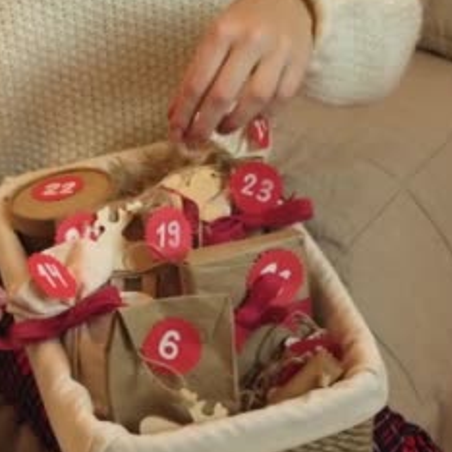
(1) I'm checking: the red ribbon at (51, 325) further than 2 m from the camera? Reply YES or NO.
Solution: NO
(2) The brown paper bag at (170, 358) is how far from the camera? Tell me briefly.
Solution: Depth: 1.17 m.
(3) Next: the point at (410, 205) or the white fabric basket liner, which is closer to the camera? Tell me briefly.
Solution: Should be the white fabric basket liner.
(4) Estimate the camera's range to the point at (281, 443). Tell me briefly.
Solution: 1.13 m, roughly.
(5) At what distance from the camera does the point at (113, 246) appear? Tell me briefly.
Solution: Depth: 1.24 m.
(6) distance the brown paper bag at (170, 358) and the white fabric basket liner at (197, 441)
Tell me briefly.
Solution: Around 0.08 m.
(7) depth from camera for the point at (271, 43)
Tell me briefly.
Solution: 1.25 m from the camera.
